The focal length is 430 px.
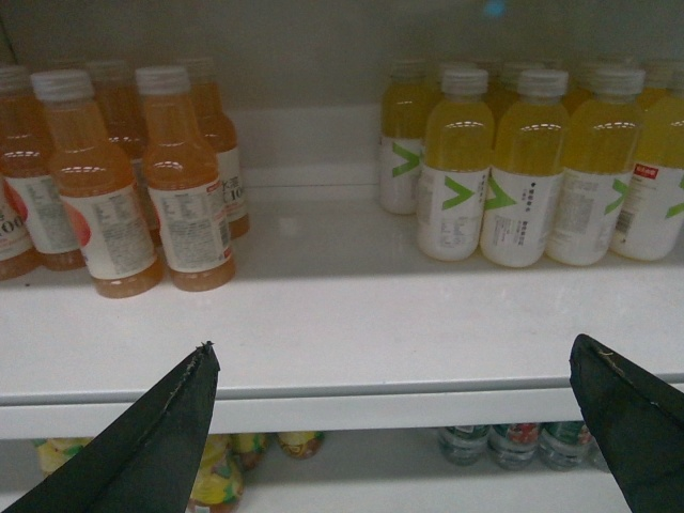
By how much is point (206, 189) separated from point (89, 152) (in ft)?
0.314

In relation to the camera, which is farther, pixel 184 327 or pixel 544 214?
pixel 544 214

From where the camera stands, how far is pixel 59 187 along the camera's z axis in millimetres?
353

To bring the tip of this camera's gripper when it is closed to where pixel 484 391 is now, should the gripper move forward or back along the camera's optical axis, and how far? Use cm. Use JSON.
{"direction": "forward", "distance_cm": 20.9}

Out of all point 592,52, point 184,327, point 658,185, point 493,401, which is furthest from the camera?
point 592,52

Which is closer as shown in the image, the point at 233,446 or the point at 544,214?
the point at 544,214

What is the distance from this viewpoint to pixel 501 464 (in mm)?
560

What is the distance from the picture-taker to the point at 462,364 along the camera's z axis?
1.066 ft

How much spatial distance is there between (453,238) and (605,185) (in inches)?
5.66

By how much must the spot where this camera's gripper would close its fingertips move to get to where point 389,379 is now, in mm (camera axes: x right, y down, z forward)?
(18, 57, 212)

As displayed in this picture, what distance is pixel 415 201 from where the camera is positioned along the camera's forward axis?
53.5cm

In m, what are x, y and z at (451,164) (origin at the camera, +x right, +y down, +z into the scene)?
(0.091, -0.099, 0.396)

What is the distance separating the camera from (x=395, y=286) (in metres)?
0.417

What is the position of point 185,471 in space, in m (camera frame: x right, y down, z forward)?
(-0.033, 0.040, 0.084)

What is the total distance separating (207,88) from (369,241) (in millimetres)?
235

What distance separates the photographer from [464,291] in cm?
40.9

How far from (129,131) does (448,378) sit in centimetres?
39.2

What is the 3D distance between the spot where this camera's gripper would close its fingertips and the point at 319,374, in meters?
0.228

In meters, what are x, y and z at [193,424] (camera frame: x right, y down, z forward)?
(-0.032, 0.031, 0.086)

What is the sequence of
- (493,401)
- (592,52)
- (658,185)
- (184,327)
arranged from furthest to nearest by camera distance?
(592,52) > (658,185) > (184,327) > (493,401)

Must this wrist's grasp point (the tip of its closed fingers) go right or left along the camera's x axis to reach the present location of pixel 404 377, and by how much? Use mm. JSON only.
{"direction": "right", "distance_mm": 29}

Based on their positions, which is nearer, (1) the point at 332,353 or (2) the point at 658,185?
(1) the point at 332,353

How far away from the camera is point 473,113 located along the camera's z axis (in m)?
0.383

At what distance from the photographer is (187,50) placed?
19.40 inches

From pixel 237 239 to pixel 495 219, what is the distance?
288 millimetres

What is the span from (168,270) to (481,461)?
18.17 inches

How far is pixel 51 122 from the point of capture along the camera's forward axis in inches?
13.16
